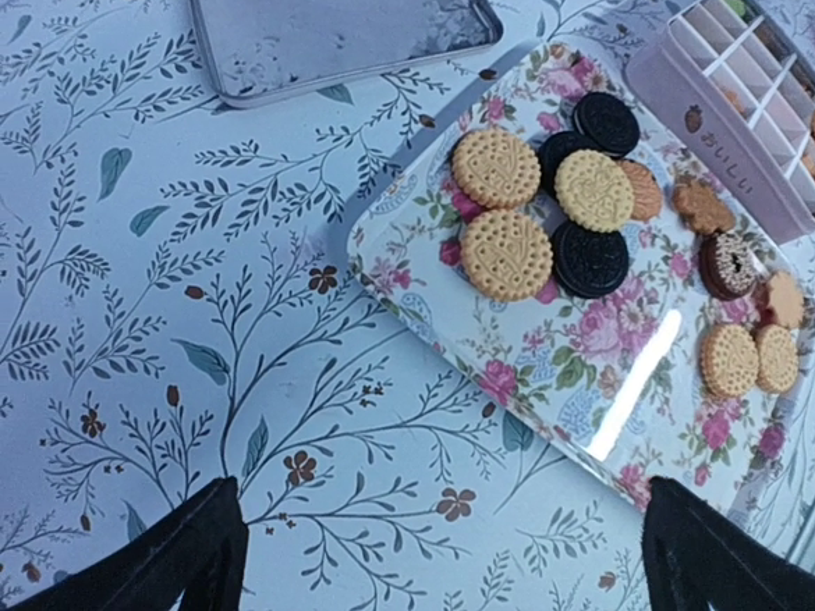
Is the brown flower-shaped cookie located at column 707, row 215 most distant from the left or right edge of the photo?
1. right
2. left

2

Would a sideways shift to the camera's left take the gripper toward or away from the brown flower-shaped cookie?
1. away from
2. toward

1

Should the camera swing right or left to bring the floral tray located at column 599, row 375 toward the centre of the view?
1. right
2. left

1

